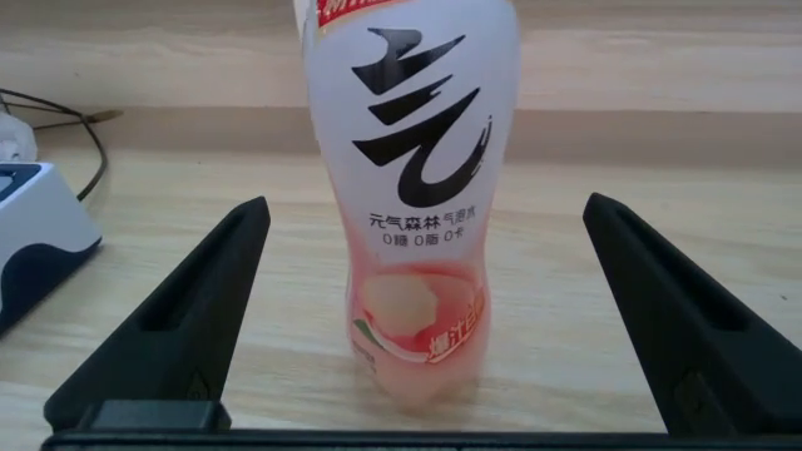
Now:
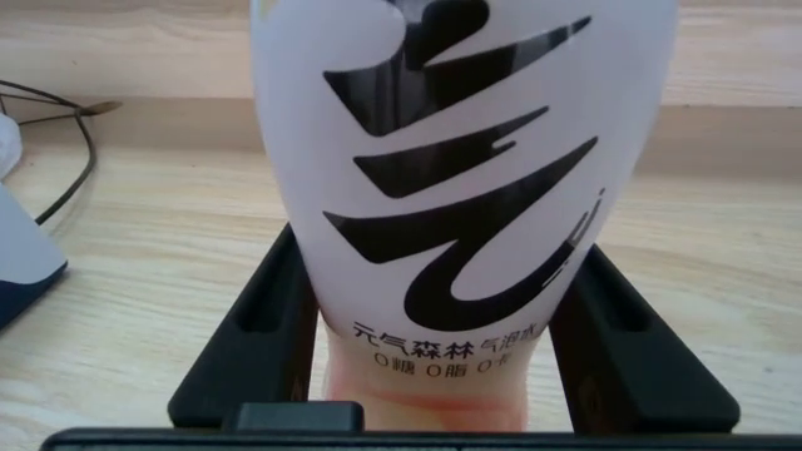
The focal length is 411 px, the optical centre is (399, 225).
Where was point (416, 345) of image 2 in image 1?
[406, 220]
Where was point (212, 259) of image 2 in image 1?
hidden
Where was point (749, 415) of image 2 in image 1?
hidden
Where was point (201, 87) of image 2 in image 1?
[199, 97]
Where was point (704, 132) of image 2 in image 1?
[630, 131]
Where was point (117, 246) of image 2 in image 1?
[140, 226]
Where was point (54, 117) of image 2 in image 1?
[61, 123]
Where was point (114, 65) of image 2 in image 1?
[117, 78]
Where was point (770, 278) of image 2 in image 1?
[666, 234]
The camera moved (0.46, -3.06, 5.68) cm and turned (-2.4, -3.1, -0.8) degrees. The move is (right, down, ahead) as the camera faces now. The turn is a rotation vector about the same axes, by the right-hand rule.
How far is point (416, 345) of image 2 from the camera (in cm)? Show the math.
Match in image 1: (406, 220)
Lens distortion: small
Corrected for the turn = (406, 220) rotated by (2.4, 3.1, 0.8) degrees = (429, 203)
Disparity in y = 203 - 345 = -142 px
Pixels from centre = 203 - 225 = -22 px
Depth = (focal length * move down - pixels from centre * move ahead) / disparity = (411 * (-3.06) - (-22) * 5.68) / (-142) = (-1257.66 - (-124.96)) / (-142) = -1132.7 / (-142) = 8.0 cm
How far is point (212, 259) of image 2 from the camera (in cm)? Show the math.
Match in image 1: hidden, so can't triangulate
Depth by eye ~ 25.8 cm
